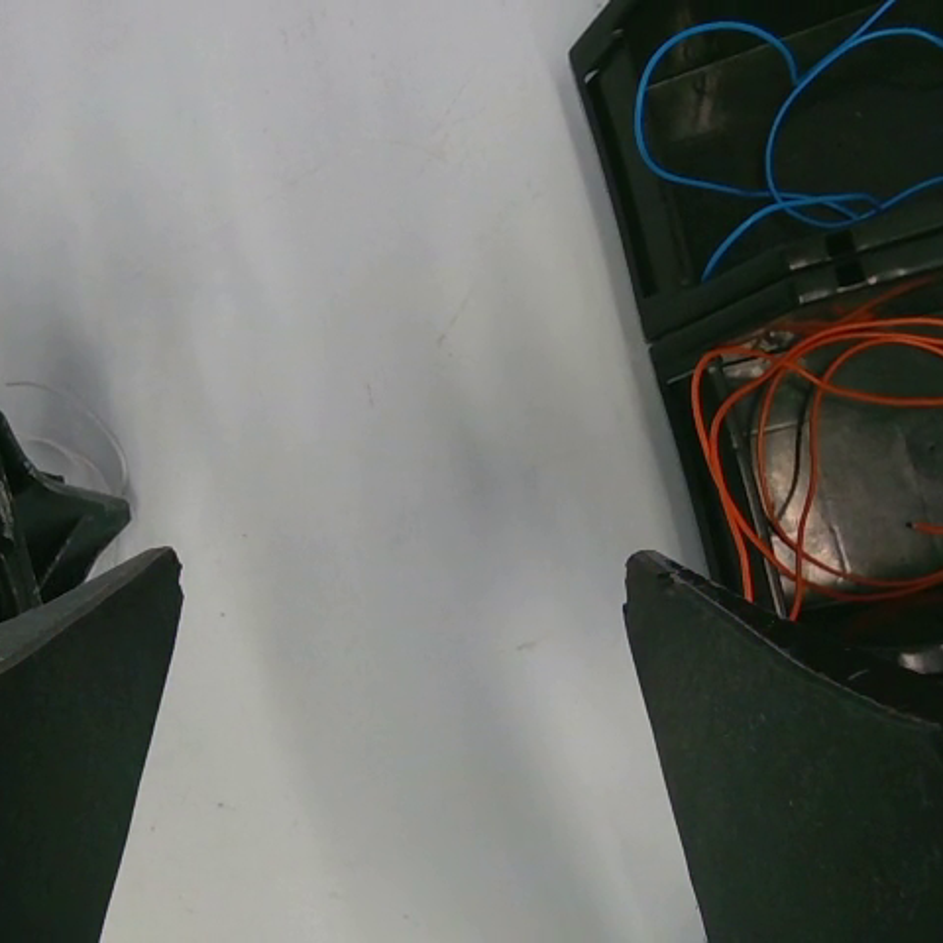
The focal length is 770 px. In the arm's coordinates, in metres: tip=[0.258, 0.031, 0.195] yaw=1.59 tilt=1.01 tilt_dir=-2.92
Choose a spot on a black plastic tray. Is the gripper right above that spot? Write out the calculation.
Black plastic tray: pixel (896, 116)
Where the gripper would land: (536, 553)
Error right in the image ~ 0.140 m
Error up in the image ~ 0.163 m
Image right, in the arm's axes = (cos(yaw), sin(yaw)) = (cos(1.59), sin(1.59)) = (-0.019, 1.000)
Image up, in the arm's axes = (-sin(yaw), cos(yaw)) = (-1.000, -0.019)
Move = error right * image right + error up * image up = 0.140 * (-0.019, 1.000) + 0.163 * (-1.000, -0.019) = (-0.166, 0.137) m
New position = tip + move = (0.258, 0.031) + (-0.166, 0.137) = (0.092, 0.168) m
Distance to move = sqrt((-0.166)**2 + 0.137**2) = 0.215 m
Lined up (within 0.02 m)? 0.215 >= 0.02, so no
